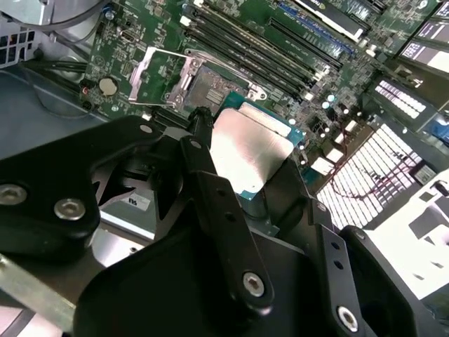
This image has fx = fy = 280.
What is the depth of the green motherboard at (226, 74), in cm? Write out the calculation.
Real size ≈ 31.7 cm
Edges: (86, 74), (393, 74)
Size in the image = 393 - 86 = 307 px
Distance from the camera = focal length × real size / size in the image = 280 × 31.7 / 307 = 28.9 cm
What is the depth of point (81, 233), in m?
0.06
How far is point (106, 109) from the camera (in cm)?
34.1
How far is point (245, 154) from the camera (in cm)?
15.1
